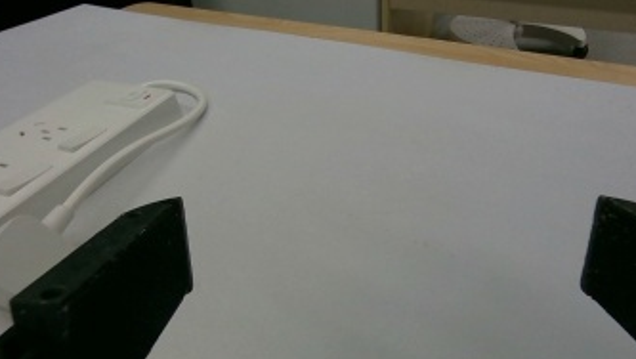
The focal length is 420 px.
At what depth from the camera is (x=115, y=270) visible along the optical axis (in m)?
0.070

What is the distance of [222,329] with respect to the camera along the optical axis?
189 millimetres

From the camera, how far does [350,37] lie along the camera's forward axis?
0.513m

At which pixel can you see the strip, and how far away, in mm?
(29, 159), 271 mm

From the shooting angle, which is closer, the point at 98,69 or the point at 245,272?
the point at 245,272

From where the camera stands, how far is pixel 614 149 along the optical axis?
0.263 meters

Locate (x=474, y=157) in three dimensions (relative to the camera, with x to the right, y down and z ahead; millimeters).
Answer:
(105, -15, 270)

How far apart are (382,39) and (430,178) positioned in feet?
0.985

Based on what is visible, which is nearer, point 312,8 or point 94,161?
point 94,161

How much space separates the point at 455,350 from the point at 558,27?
1971mm

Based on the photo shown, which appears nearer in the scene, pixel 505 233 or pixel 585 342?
pixel 585 342

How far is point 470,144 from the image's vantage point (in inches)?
11.12

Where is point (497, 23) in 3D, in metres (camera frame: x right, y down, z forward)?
(0.793, -0.688, 1.781)

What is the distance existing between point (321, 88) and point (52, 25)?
43.3 cm

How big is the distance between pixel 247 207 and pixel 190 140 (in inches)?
3.80

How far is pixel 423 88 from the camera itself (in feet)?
1.154

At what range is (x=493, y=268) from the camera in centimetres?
19.9

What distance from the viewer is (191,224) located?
0.805ft
